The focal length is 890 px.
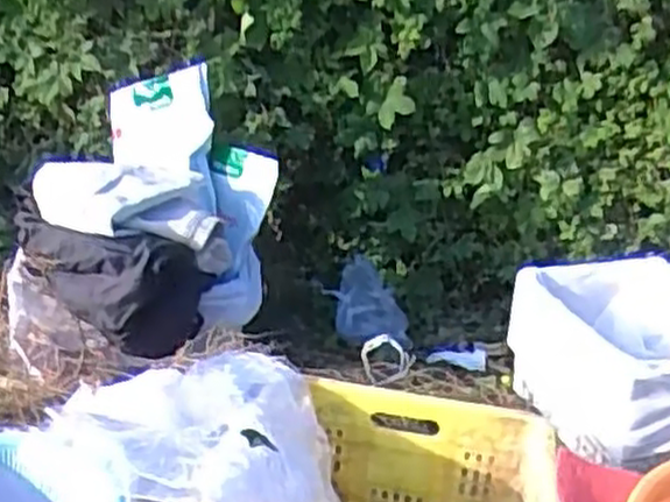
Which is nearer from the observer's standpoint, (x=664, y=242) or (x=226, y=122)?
(x=226, y=122)

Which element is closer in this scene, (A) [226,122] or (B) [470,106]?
(A) [226,122]

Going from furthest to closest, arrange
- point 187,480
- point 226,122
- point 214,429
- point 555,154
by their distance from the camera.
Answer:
1. point 555,154
2. point 226,122
3. point 214,429
4. point 187,480

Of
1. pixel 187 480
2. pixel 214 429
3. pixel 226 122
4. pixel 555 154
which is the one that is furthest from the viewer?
pixel 555 154

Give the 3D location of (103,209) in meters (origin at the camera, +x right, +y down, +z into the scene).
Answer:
(-0.394, -0.071, 1.502)

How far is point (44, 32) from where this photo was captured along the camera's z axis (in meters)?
1.832

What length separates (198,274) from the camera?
59.96 inches

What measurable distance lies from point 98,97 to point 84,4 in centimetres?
18.9

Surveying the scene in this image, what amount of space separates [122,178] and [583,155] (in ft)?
4.044

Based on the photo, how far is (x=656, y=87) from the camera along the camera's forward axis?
7.395 feet

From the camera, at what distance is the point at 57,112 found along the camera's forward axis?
192.1 centimetres

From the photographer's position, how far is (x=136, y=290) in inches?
55.66

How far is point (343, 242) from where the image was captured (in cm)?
219.8

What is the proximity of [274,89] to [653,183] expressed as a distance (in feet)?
3.163

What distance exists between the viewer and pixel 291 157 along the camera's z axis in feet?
6.868

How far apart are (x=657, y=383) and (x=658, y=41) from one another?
1.327 meters

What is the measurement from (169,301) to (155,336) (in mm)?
76

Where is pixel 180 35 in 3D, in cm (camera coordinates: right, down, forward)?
(-32.1, -44.7, 183.3)

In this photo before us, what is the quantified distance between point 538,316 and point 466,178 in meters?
0.632

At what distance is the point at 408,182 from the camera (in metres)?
2.176

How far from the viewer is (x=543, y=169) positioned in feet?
7.210

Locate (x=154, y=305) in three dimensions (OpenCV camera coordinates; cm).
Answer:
(-29.3, 8.9, 143.7)

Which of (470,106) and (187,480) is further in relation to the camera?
(470,106)
